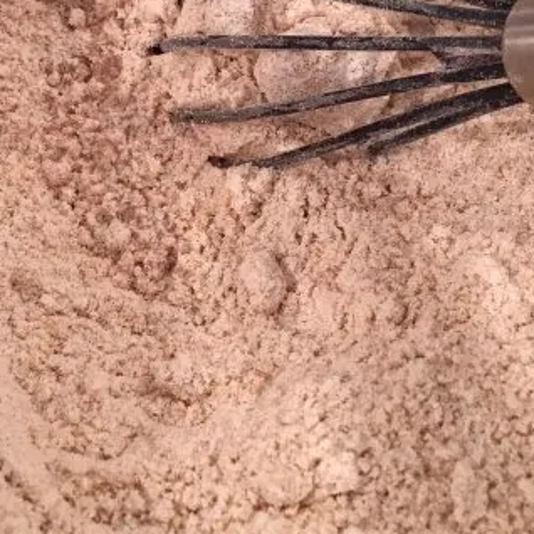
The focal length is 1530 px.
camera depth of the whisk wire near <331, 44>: 11.4 in
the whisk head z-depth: 11.5 in
